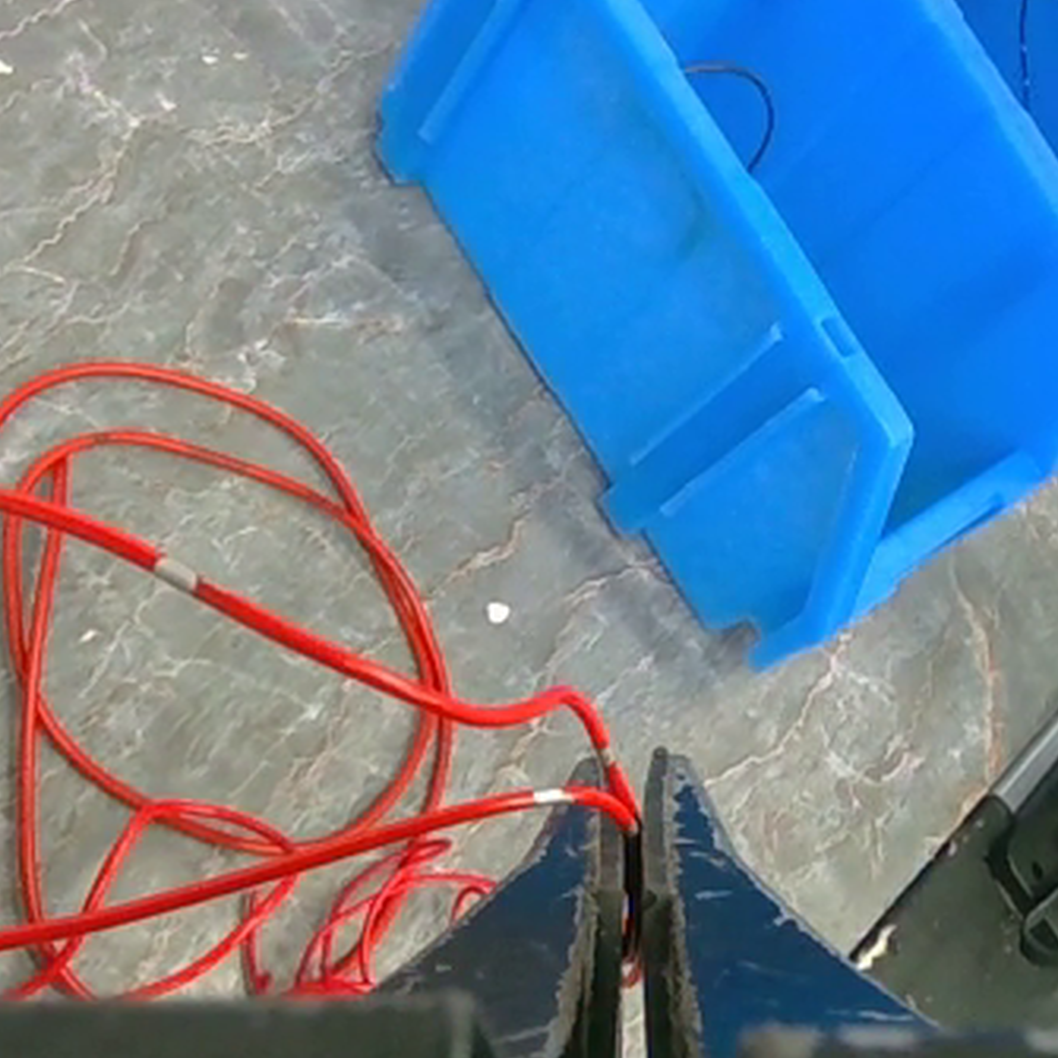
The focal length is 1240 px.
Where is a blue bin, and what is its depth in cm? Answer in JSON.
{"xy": [829, 352], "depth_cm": 31.2}
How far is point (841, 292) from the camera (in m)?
0.46
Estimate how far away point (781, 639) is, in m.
0.37
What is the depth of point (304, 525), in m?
0.34
